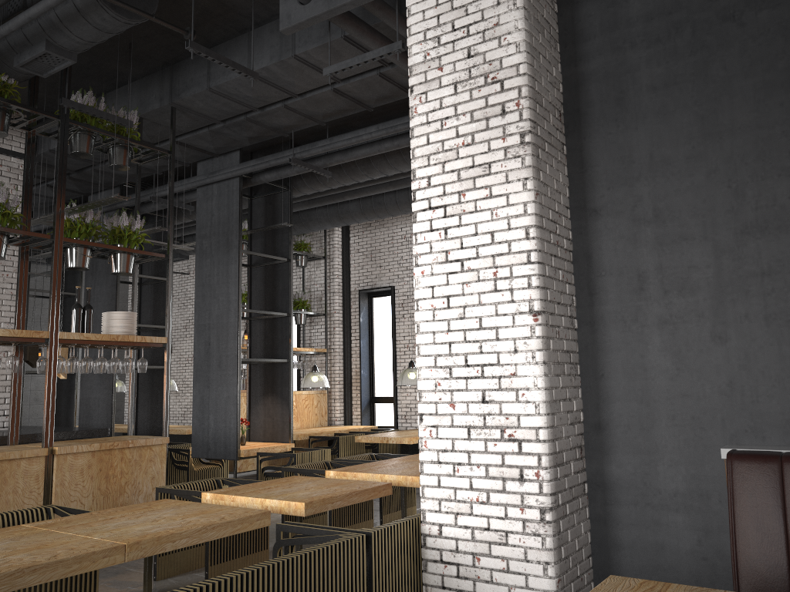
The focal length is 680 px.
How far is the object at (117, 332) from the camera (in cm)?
687.1
